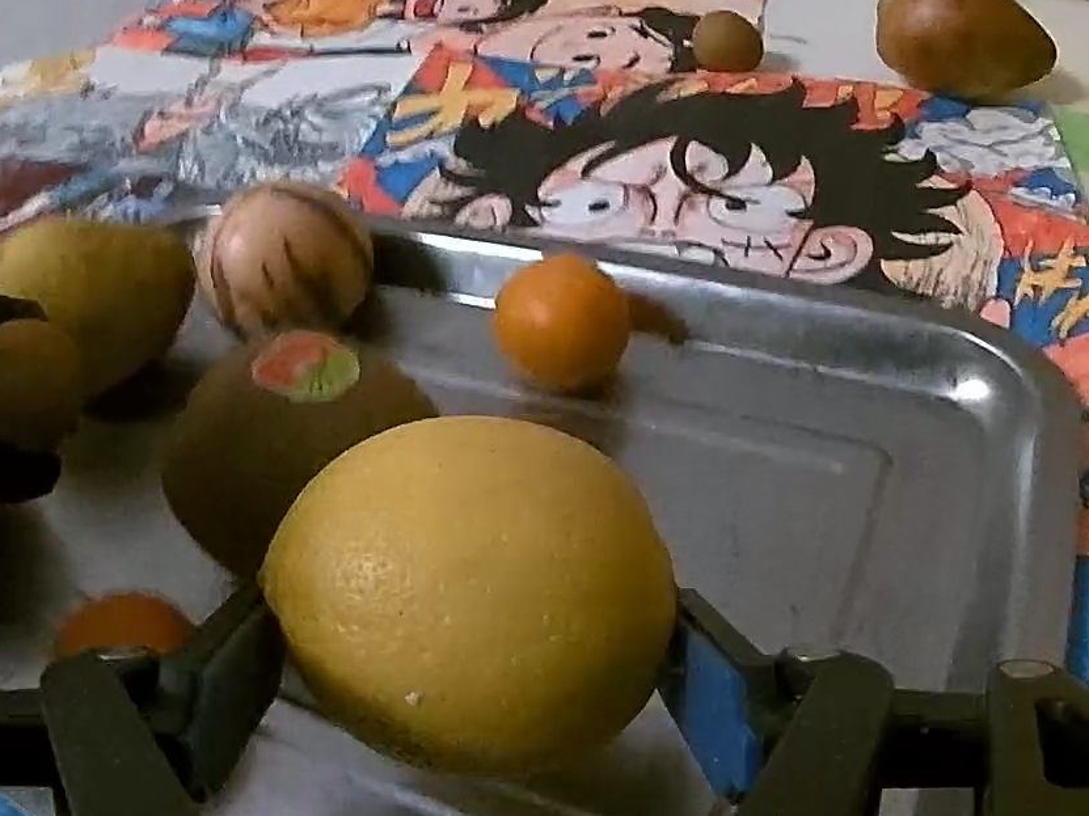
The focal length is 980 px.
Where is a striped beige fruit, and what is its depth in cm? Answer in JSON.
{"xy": [283, 258], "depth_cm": 26.0}
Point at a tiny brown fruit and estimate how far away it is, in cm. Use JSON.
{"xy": [726, 42], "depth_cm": 37.5}
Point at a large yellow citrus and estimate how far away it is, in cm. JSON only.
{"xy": [471, 586], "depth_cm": 11.8}
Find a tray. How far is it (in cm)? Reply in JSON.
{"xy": [916, 389], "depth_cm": 22.9}
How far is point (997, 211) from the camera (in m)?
0.28
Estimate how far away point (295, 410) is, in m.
0.19
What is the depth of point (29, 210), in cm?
36.6
